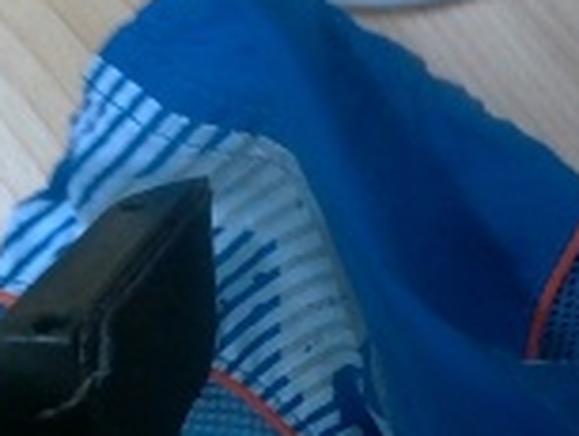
I'm checking: point <51, 418> further than 20 centimetres from the camera?
1: Yes
2: No

2: No

I'd like the distance from the camera to point <323, 388>.
1: 20.0 centimetres
2: 11.9 centimetres

2: 11.9 centimetres

Report the depth value at point <92, 369>.
1: 7.0 centimetres
2: 10.4 centimetres

1: 7.0 centimetres

Need depth of point <512, 32> from the camera.
1: 8.8 centimetres
2: 4.3 centimetres
3: 2.1 centimetres
4: 17.8 centimetres

4: 17.8 centimetres

What's the z-distance of point <410, 20> from the camera?
1: 38.9 centimetres
2: 8.2 centimetres
3: 17.9 centimetres

3: 17.9 centimetres

